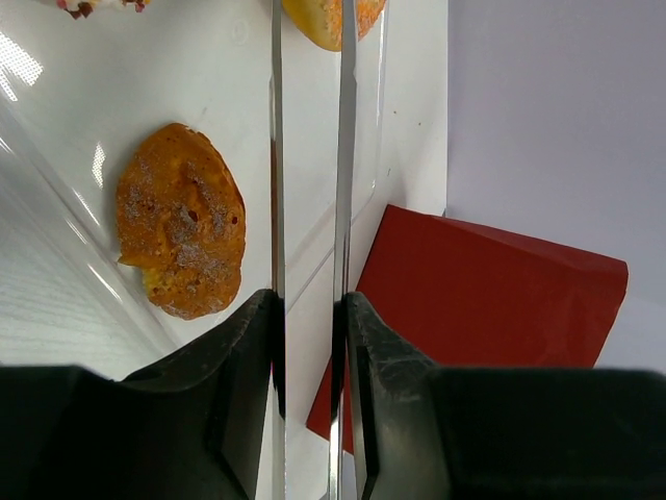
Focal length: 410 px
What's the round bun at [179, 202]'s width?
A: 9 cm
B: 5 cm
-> B: 5 cm
